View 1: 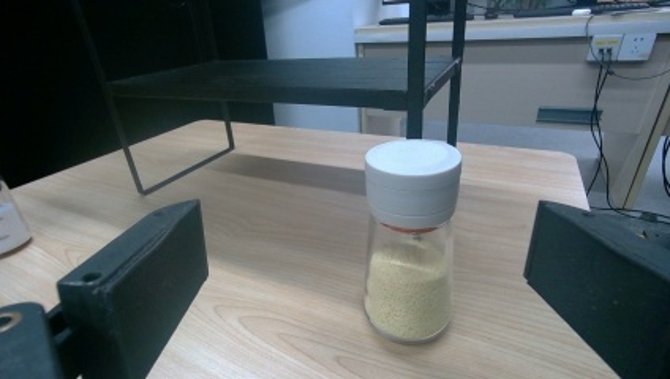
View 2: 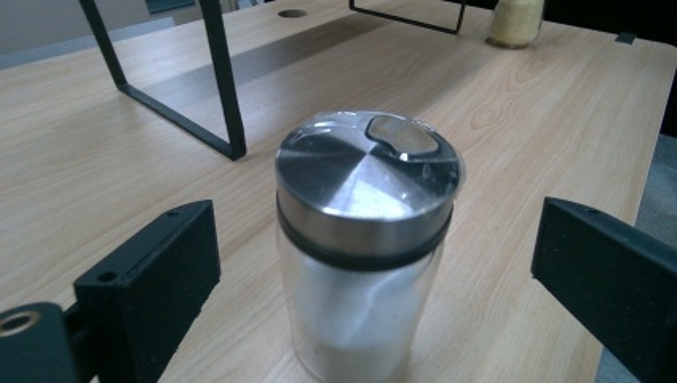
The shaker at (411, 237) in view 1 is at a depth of 227 mm.
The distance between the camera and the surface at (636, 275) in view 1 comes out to 66 mm.
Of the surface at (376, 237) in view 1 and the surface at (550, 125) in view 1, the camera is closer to the surface at (376, 237) in view 1.
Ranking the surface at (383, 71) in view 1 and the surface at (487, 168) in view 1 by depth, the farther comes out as the surface at (487, 168) in view 1.
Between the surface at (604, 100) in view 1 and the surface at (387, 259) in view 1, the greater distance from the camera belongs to the surface at (604, 100) in view 1.
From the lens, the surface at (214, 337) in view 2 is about 199 mm away.
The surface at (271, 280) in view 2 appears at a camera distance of 229 mm.
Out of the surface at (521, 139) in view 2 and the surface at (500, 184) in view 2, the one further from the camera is the surface at (521, 139) in view 2.
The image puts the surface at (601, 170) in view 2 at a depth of 322 mm.
